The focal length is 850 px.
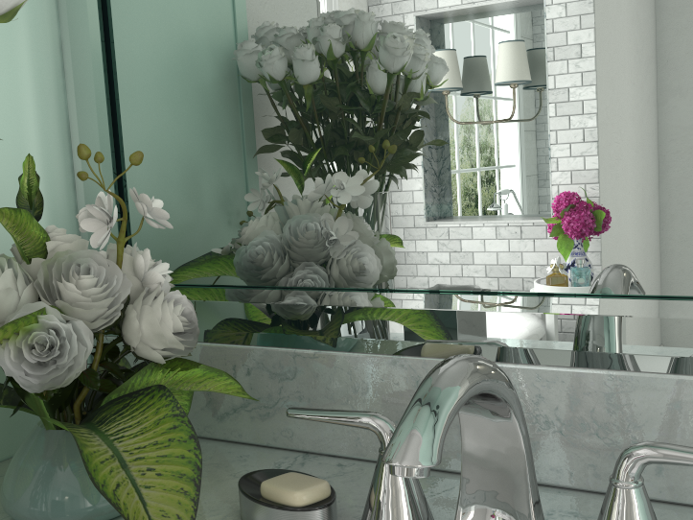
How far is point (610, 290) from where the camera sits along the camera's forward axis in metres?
0.87

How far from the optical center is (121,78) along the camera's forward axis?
1.17m

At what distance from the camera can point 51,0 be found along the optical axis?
3.90 feet

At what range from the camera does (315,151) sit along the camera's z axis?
1.03 m

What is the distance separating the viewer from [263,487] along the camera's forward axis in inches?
34.0

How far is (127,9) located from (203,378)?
1.74 ft

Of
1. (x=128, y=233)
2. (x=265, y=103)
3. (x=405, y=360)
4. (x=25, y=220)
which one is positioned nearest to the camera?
(x=25, y=220)

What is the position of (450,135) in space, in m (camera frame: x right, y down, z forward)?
(0.11, -0.14, 0.94)

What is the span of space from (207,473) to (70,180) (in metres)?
0.47

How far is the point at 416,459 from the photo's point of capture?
0.58 meters

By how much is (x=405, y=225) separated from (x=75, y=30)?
563mm

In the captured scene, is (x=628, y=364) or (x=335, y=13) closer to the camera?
(x=628, y=364)

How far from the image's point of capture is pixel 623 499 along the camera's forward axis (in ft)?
2.27

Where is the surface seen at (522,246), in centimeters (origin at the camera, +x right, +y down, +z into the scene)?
(19, -2, 91)

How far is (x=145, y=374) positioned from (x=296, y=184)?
11.7 inches

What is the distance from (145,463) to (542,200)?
0.48m

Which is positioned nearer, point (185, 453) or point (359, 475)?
point (185, 453)

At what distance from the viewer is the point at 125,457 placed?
80 centimetres

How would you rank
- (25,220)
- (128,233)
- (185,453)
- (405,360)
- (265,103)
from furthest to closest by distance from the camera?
(128,233) → (265,103) → (405,360) → (25,220) → (185,453)

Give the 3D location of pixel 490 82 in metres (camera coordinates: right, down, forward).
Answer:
(0.15, -0.19, 0.91)

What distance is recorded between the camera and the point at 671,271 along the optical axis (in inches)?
33.1

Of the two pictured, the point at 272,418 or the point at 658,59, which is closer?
the point at 658,59

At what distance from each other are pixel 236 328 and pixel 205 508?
256mm
